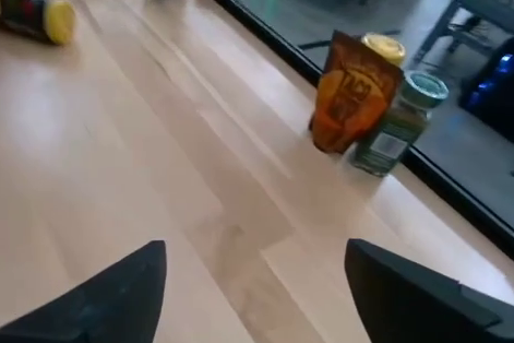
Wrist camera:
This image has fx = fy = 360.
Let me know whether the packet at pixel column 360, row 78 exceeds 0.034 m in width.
Yes.
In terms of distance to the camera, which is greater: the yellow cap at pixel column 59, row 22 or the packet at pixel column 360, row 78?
The yellow cap.
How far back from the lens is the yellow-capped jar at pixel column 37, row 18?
Approx. 39.9 cm.
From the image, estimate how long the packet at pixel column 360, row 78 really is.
Approx. 11.7 cm.
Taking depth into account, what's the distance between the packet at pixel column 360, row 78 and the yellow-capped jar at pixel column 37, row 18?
Approx. 36.1 cm.
